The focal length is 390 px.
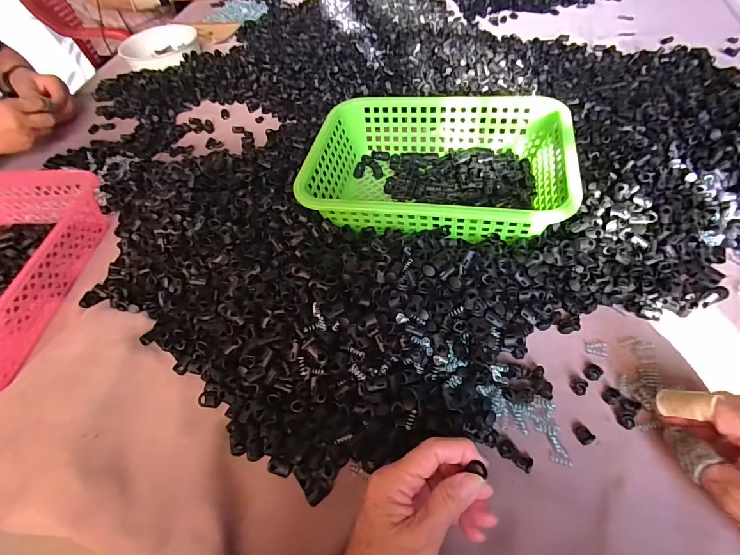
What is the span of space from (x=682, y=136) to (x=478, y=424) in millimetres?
478

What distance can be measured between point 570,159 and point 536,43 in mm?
448

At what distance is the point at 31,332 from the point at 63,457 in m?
0.160

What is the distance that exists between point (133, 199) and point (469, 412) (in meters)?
0.513

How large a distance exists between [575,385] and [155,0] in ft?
5.016

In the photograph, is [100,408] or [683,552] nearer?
[683,552]

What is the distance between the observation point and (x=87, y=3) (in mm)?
1156

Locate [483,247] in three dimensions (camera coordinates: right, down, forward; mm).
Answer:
(118, -31, 404)

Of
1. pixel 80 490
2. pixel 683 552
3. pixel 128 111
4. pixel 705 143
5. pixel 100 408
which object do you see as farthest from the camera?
pixel 128 111

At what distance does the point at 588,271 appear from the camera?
38.8 centimetres

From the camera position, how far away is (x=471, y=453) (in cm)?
27.0

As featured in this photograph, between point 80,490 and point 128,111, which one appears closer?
point 80,490

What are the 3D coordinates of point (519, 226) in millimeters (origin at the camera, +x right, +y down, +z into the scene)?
(154, -53, 400)

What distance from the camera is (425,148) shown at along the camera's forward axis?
561 millimetres

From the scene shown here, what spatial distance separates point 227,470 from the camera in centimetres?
32.7

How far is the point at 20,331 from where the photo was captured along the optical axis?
15.86 inches

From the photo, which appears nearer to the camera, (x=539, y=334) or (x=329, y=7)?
(x=539, y=334)

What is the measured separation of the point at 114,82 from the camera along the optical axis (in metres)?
0.791

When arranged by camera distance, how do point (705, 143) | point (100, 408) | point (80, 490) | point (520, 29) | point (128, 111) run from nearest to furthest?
point (80, 490)
point (100, 408)
point (705, 143)
point (128, 111)
point (520, 29)

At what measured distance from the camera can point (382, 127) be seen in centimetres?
55.6

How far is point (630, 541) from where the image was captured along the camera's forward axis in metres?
0.279

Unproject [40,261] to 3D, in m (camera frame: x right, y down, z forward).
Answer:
(-0.352, -0.017, 0.417)

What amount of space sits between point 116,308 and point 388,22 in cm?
63.5
